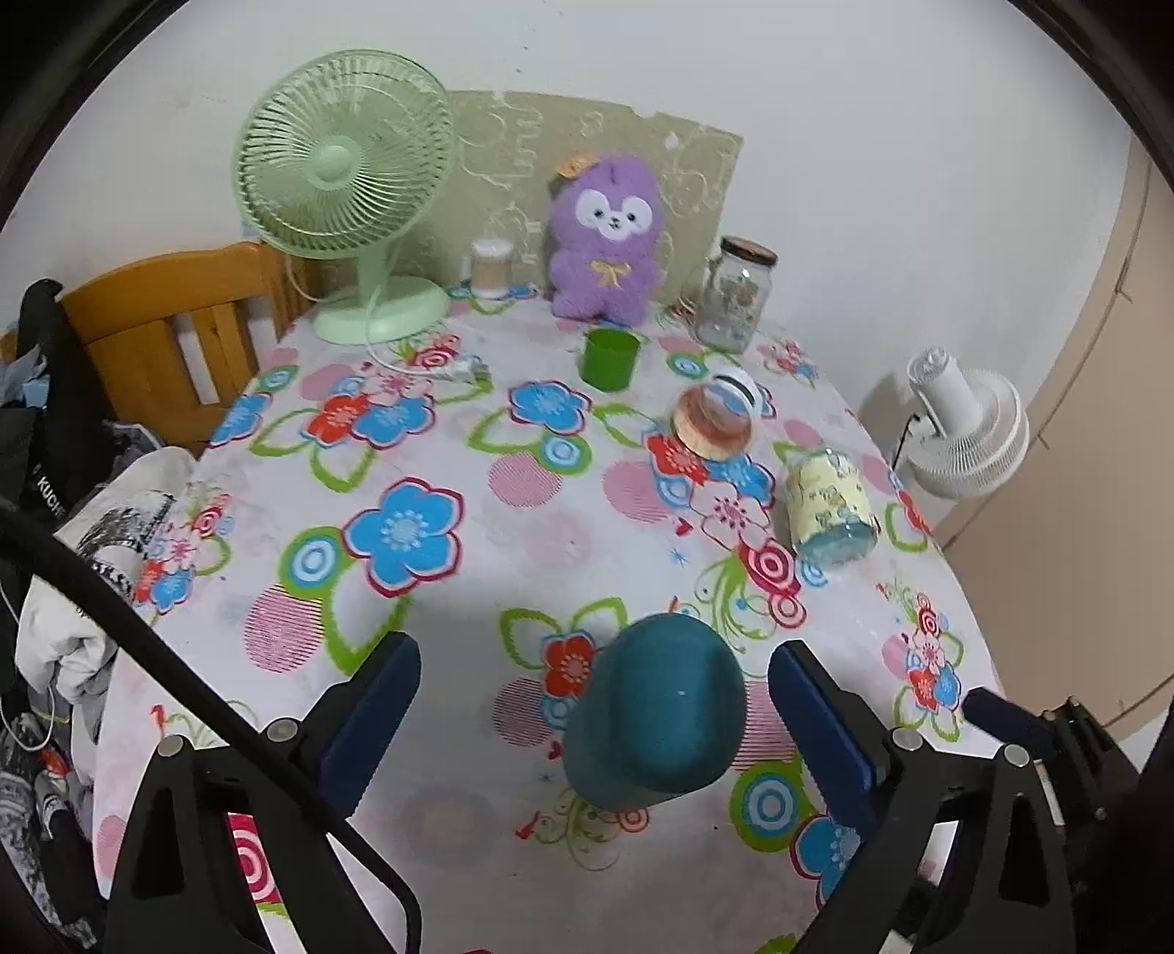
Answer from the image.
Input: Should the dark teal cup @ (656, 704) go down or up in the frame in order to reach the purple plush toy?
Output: up
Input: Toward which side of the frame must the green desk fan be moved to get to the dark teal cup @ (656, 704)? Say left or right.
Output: right
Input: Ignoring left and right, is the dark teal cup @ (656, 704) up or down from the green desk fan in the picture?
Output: down
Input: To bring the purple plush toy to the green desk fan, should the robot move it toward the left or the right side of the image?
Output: left
